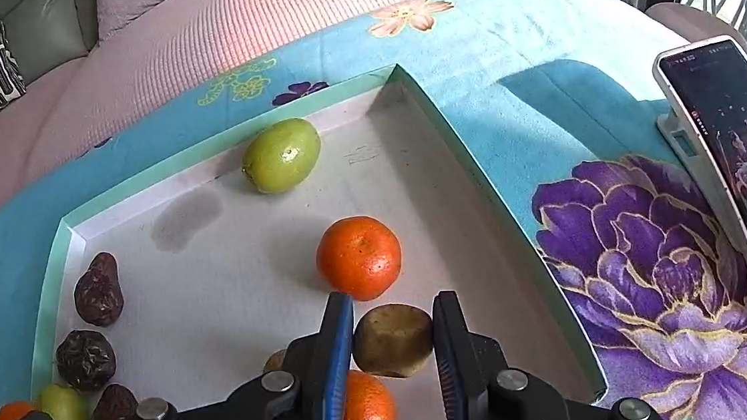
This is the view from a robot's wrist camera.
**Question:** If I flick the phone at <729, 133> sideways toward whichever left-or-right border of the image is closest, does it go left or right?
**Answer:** right

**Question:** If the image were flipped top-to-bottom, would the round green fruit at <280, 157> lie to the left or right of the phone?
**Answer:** left

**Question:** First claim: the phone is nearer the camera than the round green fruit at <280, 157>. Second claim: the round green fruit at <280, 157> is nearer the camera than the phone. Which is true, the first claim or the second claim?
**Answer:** the first claim

